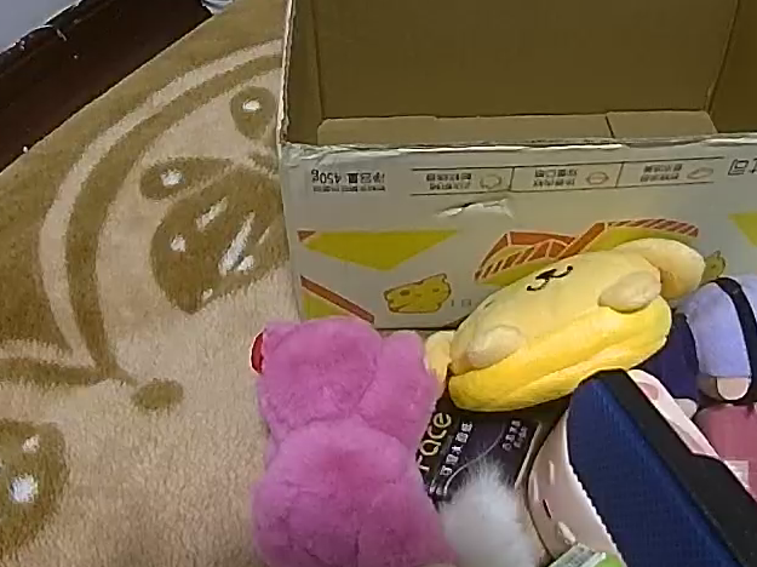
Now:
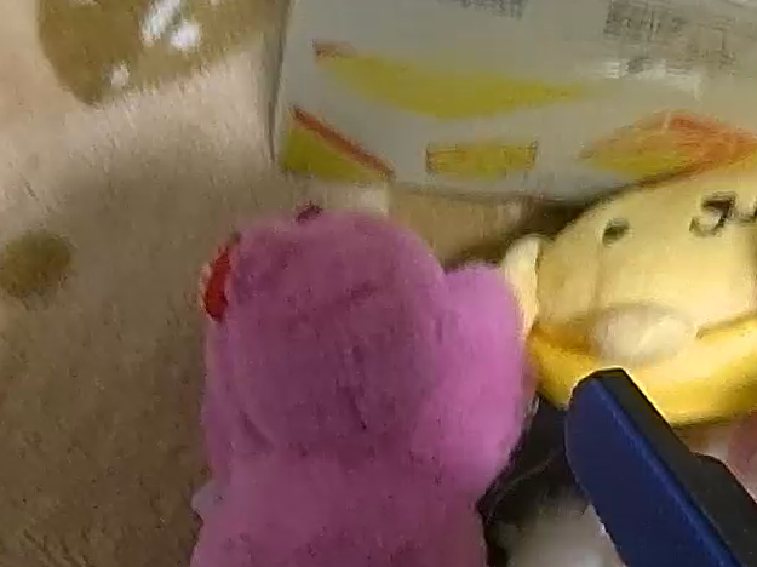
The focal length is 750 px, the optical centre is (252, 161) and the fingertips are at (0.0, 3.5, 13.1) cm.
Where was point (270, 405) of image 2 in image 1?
[288, 403]
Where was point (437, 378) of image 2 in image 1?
[376, 379]
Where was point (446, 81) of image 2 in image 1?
[371, 240]
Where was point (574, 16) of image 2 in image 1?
[409, 183]
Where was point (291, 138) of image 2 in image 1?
[305, 301]
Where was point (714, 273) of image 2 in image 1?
[539, 308]
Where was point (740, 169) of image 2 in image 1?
[572, 258]
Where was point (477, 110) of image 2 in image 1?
[398, 259]
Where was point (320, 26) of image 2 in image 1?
[297, 222]
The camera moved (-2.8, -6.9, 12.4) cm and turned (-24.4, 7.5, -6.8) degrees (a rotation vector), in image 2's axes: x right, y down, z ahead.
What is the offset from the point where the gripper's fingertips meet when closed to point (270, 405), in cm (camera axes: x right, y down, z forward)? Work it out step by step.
Match in image 1: (288, 403)
Lens distortion: small
Without the rotation = (288, 403) rotated by (24.4, -7.5, 6.8) degrees = (180, 73)
Disparity in y = 73 - 405 = -332 px
Pixels from centre = 73 - 161 = -88 px
Depth = (focal length × move down - pixels from centre × move ahead) / disparity = (750 × (-6.9) - (-88) × 12.4) / (-332) = (-5175 - (-1091.2)) / (-332) = -4083.8 / (-332) = 12.3 cm
Right of the camera ≈ 0.3 cm
Down from the camera ≈ 4.2 cm
Offset = (right, down, depth) - fingertips = (0.3, 4.2, 12.3) - (0.0, 3.5, 13.1) = (0.3, 0.7, -0.8) cm
Between the fingers? yes
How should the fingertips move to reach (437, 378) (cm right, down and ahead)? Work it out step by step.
Match in image 1: (376, 379)
Lens distortion: small
Without the rotation = (376, 379) rotated by (24.4, -7.5, 6.8) degrees = (266, 59)
Disparity in y = 59 - 378 = -319 px
Pixels from centre = 59 - 161 = -102 px
Depth = (focal length × move down - pixels from centre × move ahead) / disparity = (750 × (-6.9) - (-102) × 12.4) / (-319) = (-5175 - (-1264.8)) / (-319) = -3910.2 / (-319) = 12.3 cm
Right of the camera ≈ 3.2 cm
Down from the camera ≈ 3.8 cm
Offset = (right, down, depth) - fingertips = (3.2, 3.8, 12.3) - (0.0, 3.5, 13.1) = (3.2, 0.3, -0.8) cm
Between the fingers? maybe
